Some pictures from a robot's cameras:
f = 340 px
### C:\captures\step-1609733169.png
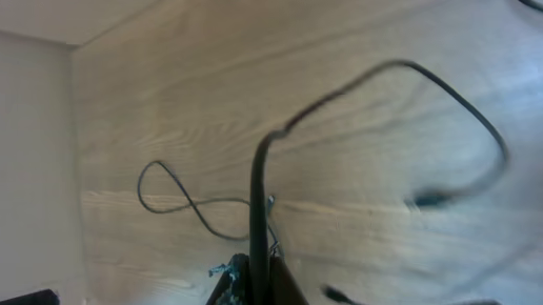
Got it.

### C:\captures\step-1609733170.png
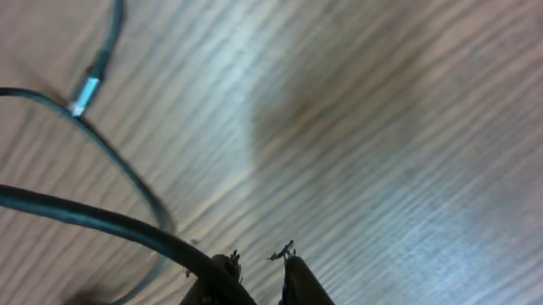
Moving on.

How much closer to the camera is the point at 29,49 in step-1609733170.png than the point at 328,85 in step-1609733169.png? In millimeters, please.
235 mm.

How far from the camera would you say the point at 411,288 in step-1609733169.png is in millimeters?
382 mm.

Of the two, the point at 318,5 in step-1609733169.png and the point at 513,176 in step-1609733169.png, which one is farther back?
The point at 318,5 in step-1609733169.png.

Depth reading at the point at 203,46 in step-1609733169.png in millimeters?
570 mm.

